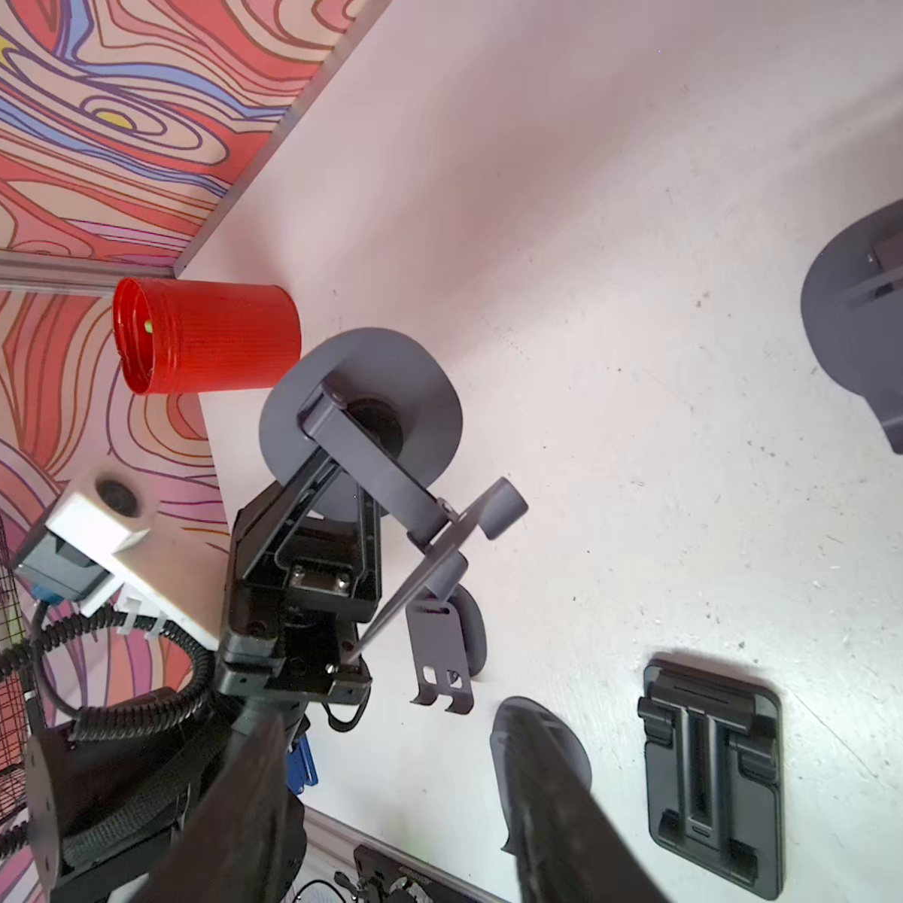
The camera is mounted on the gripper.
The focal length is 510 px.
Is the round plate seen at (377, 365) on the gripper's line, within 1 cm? no
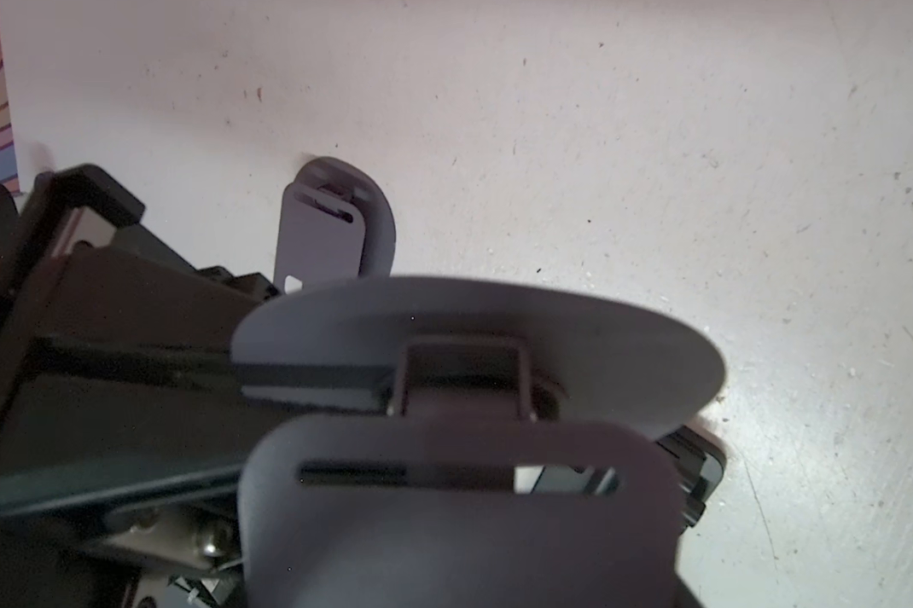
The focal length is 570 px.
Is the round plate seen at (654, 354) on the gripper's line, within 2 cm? no
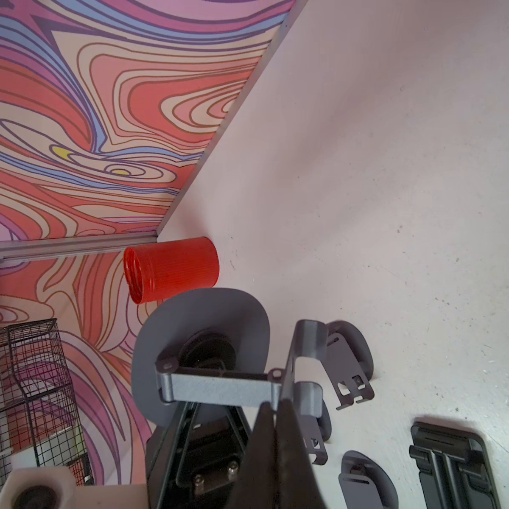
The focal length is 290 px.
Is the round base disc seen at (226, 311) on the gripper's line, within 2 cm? no
